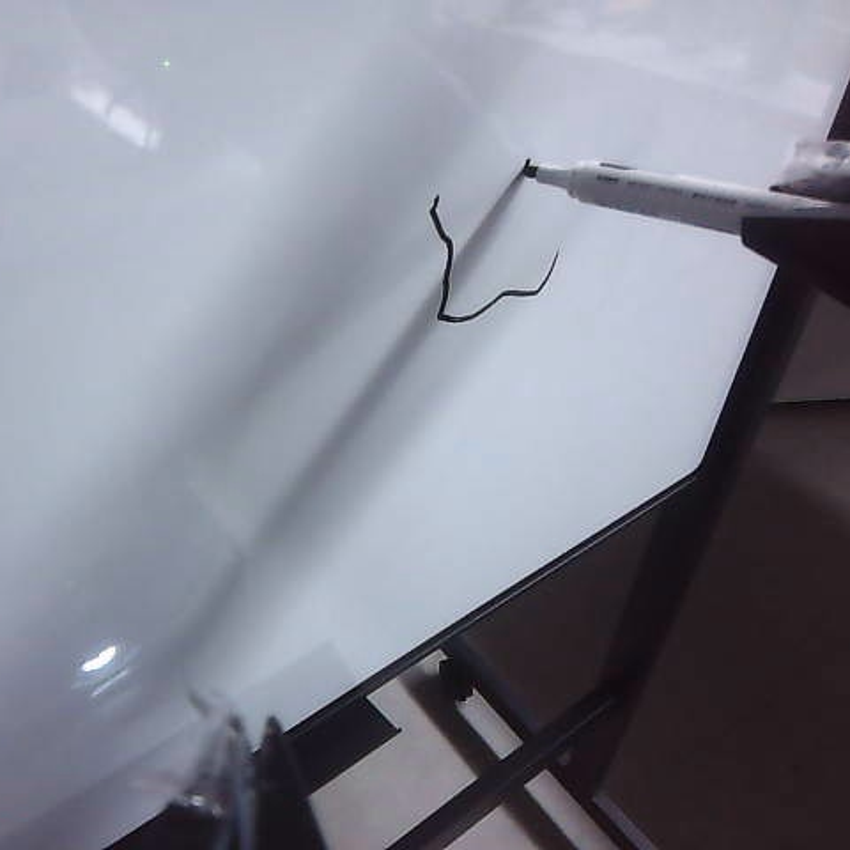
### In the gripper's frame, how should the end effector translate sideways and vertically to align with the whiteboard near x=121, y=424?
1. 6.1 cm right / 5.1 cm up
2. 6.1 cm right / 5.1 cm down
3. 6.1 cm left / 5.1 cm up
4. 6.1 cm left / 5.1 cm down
4. 6.1 cm left / 5.1 cm down

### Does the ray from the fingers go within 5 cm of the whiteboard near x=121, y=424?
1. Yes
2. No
2. No

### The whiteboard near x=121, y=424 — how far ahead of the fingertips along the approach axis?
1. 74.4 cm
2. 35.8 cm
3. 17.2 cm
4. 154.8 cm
3. 17.2 cm

